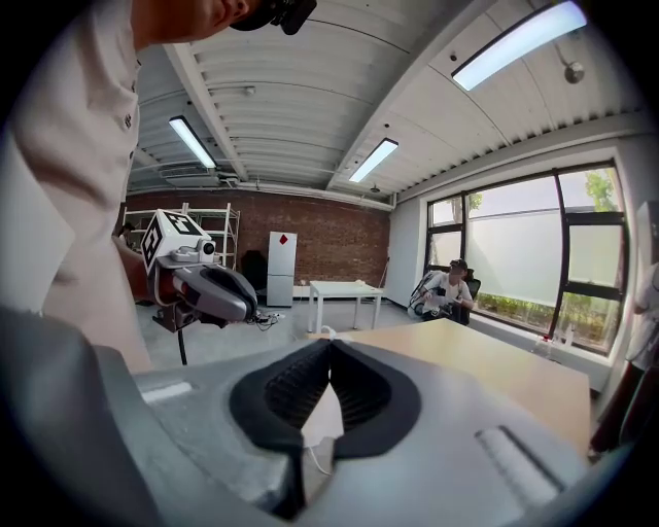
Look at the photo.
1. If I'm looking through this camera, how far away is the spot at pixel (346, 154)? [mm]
2222 millimetres.
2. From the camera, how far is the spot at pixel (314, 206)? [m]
3.867 metres.
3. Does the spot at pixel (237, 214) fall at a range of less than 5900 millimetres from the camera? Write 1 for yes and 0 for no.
1
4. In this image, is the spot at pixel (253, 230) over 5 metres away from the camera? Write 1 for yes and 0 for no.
0
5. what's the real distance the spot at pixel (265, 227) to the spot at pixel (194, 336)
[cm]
272.8 centimetres.
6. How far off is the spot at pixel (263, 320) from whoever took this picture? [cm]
246.0 centimetres.
